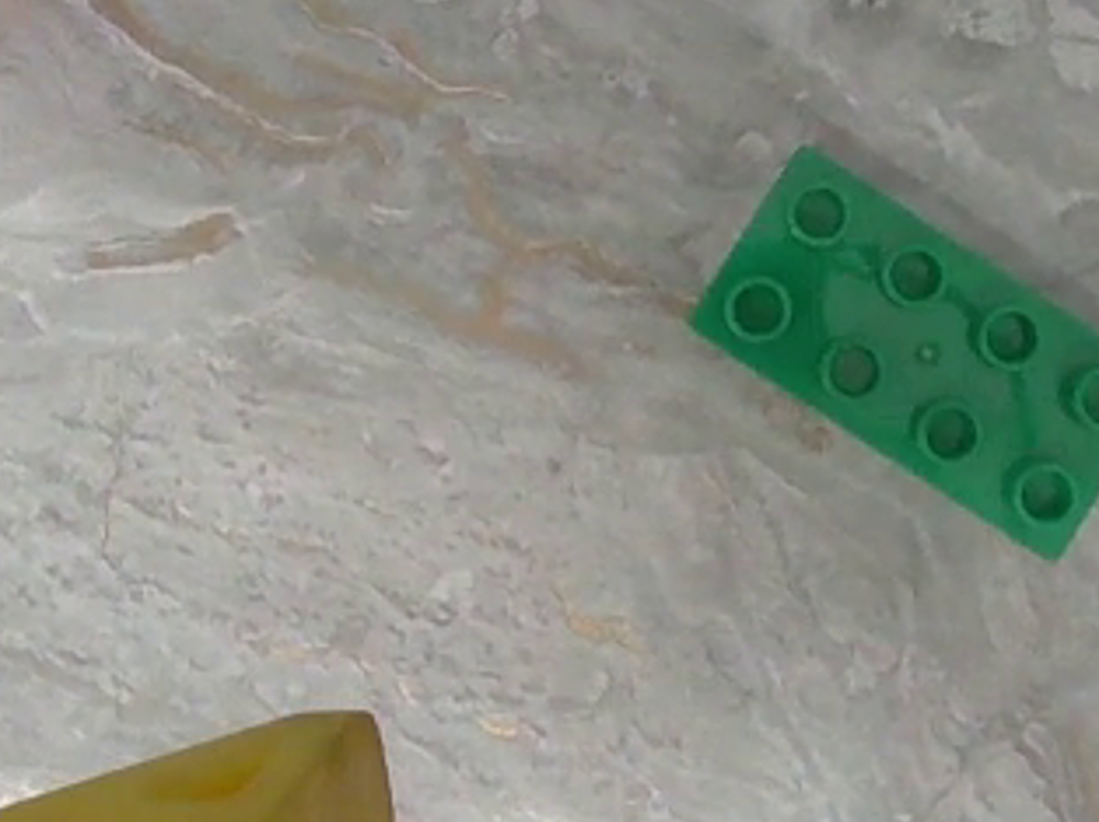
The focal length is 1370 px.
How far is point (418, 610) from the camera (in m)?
0.21
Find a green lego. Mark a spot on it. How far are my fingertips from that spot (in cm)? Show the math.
Where the fingertips would meet: pixel (751, 770), depth ≈ 9.3 cm
Green lego: pixel (985, 390), depth ≈ 19.6 cm
Forward = object depth - fingertip depth = 19.6 - 9.3 = 10.3 cm
Right of the fingertips ≈ 3.5 cm
Down from the fingertips ≈ -1.6 cm
Distance = sqrt(forward^2 + right^2 + down^2) = sqrt(10.3^2 + 3.5^2 + (-1.6)^2) = 11.0 cm
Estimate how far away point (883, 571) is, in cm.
21.4
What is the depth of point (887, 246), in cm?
19.7
